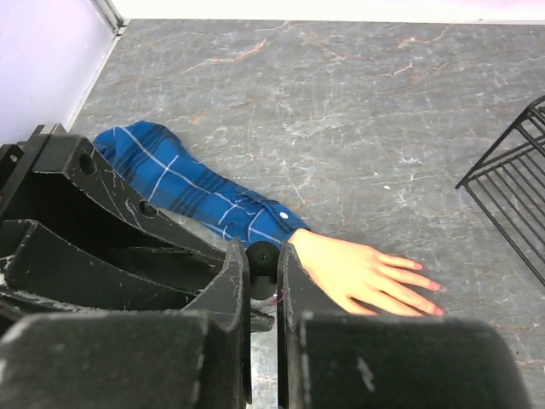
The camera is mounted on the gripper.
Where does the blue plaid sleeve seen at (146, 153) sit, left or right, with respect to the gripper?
Going by the photo, left.

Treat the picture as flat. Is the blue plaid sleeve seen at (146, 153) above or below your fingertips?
The blue plaid sleeve seen at (146, 153) appears above the fingertips in the picture.

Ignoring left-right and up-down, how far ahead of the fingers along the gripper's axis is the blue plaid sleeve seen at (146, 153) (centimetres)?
Approximately 31.3 centimetres.

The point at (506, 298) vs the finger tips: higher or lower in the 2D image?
In the 2D image, the point at (506, 298) appears lower than the finger tips.

